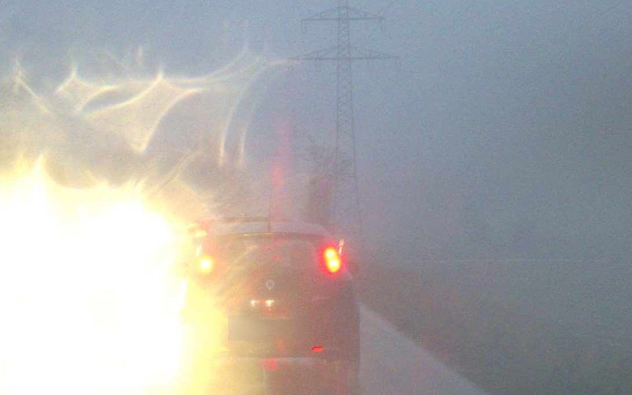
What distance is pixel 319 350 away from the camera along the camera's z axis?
17.1 meters

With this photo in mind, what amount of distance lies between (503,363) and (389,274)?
6.09 feet

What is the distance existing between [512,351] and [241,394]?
4.48 metres

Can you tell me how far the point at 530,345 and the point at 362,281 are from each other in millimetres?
4247

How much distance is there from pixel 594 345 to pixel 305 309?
375cm

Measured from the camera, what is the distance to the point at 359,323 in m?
17.1

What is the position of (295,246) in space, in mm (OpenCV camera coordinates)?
(-177, 429, 17232)

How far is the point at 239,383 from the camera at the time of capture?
17.0 m

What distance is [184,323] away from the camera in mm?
17029

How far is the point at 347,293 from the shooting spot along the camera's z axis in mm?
17128

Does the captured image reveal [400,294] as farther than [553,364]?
No

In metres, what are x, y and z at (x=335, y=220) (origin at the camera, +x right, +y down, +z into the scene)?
(0.17, 0.20, 17.15)

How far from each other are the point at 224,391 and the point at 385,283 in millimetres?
1686

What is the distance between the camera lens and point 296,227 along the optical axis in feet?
56.7

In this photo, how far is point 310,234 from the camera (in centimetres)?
1715

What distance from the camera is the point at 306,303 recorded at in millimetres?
17080

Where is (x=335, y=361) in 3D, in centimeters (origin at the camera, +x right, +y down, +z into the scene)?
(17, 142, 1715)

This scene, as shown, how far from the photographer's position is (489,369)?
19.6 meters

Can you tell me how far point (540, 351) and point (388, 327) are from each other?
3.64m
